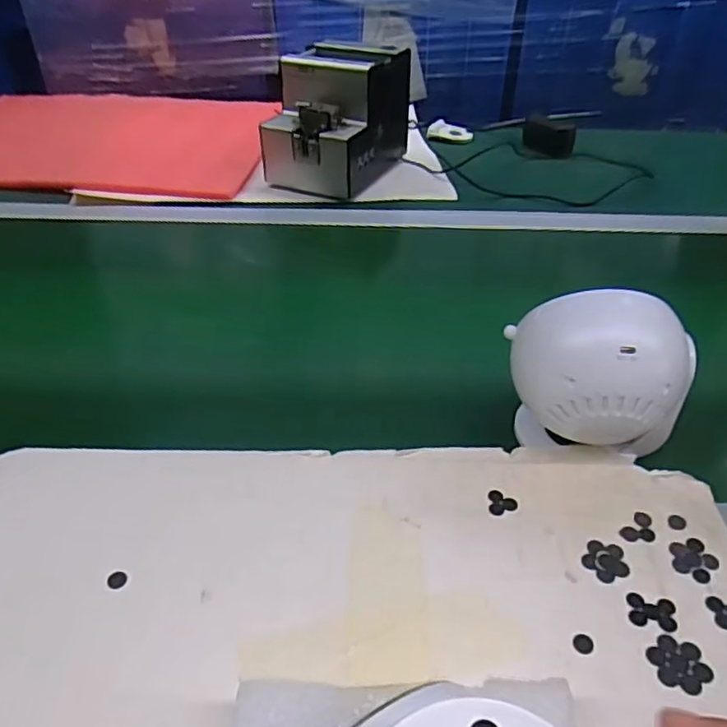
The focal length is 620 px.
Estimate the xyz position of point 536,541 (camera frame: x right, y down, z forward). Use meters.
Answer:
(0.105, 0.108, 0.373)

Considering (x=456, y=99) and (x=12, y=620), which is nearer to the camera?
(x=12, y=620)

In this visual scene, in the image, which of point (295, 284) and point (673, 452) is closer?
point (295, 284)

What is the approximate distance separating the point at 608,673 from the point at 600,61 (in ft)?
3.492

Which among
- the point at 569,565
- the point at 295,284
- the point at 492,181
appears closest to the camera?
the point at 569,565

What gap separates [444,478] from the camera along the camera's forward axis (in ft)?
1.341

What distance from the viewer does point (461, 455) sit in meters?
0.423

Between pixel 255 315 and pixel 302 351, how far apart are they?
123 millimetres

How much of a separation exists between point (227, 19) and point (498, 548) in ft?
3.267

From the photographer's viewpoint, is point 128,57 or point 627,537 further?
point 128,57

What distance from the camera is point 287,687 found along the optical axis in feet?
0.883

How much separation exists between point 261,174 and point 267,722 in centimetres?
69.5

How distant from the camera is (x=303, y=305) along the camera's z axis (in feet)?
4.191

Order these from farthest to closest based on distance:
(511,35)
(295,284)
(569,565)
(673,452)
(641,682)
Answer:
(673,452) > (295,284) > (511,35) > (569,565) > (641,682)

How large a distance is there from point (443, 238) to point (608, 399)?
3.078ft

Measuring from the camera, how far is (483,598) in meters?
0.342

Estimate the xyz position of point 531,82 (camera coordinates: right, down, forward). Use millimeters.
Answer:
(298, -497, 1092)

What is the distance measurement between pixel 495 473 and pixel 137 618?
9.20 inches

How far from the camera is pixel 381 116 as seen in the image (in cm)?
78.1

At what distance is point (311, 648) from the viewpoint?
12.48 inches

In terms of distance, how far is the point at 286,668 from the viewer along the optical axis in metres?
0.310

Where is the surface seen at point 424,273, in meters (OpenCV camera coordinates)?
(0.127, -0.187, 1.280)

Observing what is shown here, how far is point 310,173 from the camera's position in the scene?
29.96 inches
